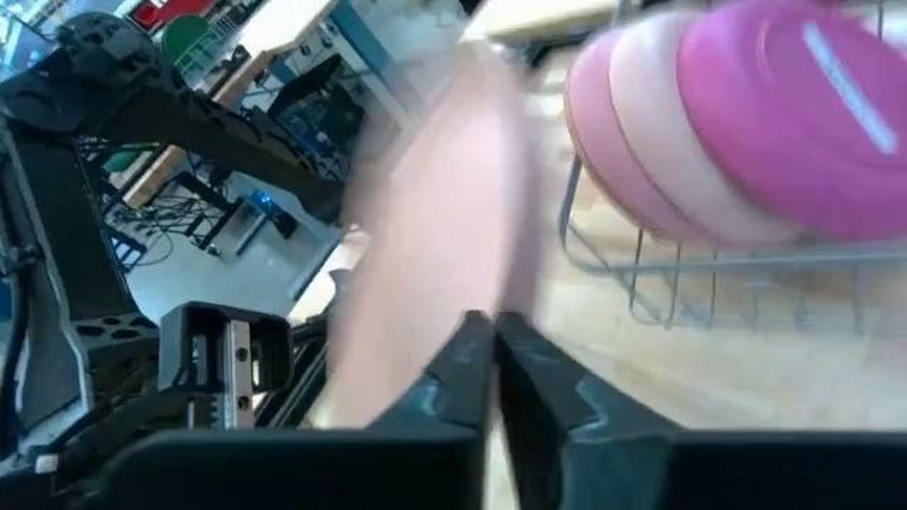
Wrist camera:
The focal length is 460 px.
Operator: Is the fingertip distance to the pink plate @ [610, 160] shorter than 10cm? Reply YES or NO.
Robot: NO
